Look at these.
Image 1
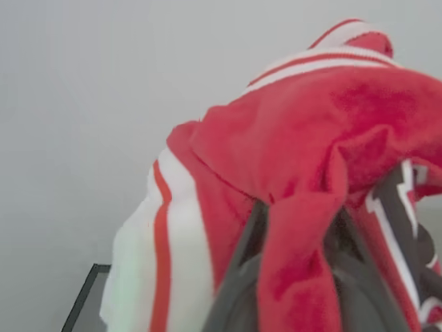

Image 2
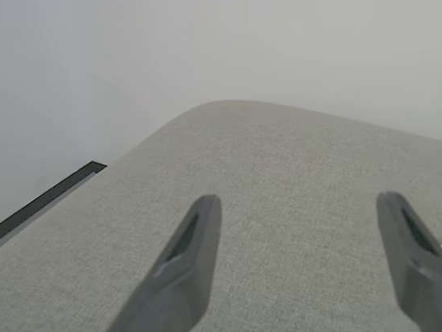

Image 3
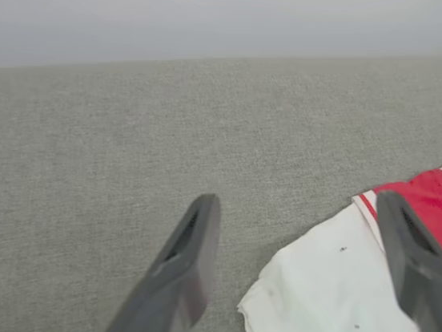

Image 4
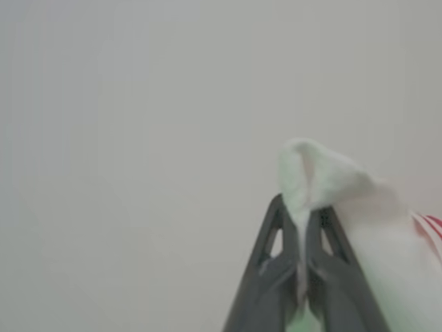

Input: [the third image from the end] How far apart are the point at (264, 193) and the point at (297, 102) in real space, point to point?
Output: about 36.6 cm
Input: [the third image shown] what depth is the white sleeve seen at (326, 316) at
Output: about 22.4 cm
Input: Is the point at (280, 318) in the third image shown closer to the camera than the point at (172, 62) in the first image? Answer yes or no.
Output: yes
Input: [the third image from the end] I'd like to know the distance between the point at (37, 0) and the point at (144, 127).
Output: about 29.2 cm
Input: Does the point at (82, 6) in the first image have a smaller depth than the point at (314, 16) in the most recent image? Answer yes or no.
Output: no
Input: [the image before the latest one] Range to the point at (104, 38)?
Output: about 49.0 cm
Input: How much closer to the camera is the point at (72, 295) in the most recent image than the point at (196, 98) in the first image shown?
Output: 19.2 cm
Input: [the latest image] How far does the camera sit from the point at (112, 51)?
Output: about 37.0 cm
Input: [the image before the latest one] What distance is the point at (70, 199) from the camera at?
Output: about 28.8 cm
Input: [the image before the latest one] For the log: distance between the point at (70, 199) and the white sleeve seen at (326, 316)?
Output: about 18.2 cm
